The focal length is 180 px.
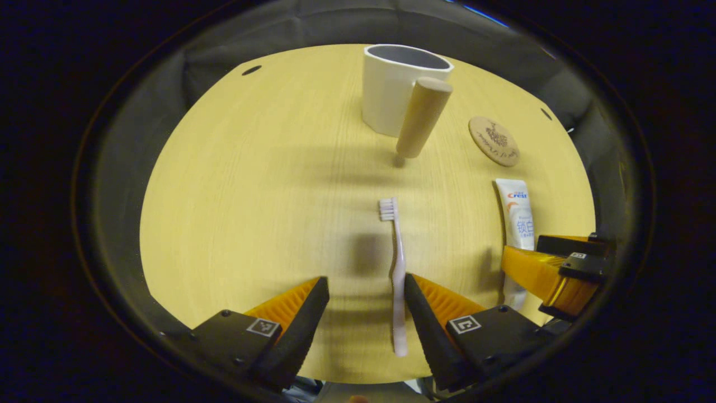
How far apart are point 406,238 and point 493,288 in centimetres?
12.0

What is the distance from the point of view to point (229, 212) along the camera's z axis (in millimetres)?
145

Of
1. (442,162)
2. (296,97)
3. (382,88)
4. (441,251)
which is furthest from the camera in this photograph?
(296,97)

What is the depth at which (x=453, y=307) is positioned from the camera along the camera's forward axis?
7.9 cm

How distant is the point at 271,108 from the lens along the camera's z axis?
187 millimetres

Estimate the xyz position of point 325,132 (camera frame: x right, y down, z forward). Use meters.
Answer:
(-0.035, -0.085, 0.172)

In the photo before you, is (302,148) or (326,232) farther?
(302,148)

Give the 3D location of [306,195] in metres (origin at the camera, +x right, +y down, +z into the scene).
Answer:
(-0.046, -0.008, 0.151)

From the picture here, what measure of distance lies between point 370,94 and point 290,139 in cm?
9.7

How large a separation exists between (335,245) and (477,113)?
0.281 metres

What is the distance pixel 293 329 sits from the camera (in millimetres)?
65

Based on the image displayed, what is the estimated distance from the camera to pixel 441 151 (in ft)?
0.549

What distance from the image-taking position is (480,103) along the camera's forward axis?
20.0 centimetres

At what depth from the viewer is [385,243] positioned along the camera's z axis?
141 mm

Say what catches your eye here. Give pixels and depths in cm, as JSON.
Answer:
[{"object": "wooden peg handle", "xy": [424, 120], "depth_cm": 9.5}, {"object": "pale wooden round table", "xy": [252, 184], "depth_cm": 15.4}, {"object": "slim pale pink toothbrush", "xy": [395, 275], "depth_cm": 13.2}]

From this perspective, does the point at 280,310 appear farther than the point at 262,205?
No

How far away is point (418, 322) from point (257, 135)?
0.839 ft

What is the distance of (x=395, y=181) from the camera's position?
15.7 centimetres
